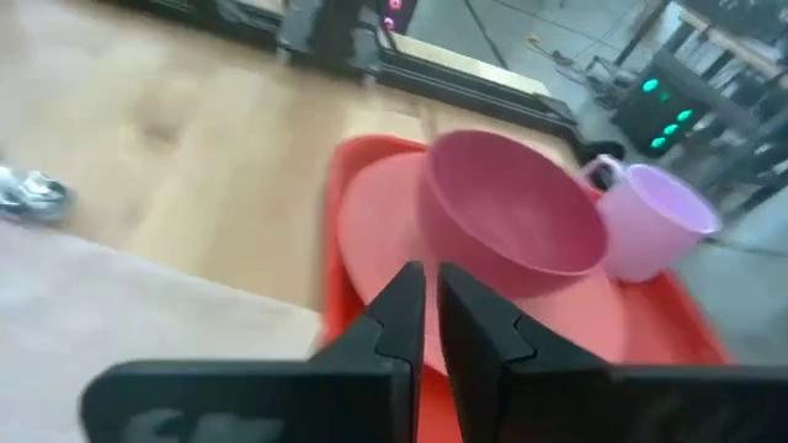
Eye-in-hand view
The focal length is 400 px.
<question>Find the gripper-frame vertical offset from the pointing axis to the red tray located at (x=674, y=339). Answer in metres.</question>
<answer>down: 0.176</answer>
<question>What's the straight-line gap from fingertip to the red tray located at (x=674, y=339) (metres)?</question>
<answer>0.371</answer>
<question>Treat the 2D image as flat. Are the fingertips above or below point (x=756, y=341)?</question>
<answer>above</answer>
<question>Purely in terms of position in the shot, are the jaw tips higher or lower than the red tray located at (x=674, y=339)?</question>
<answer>higher</answer>
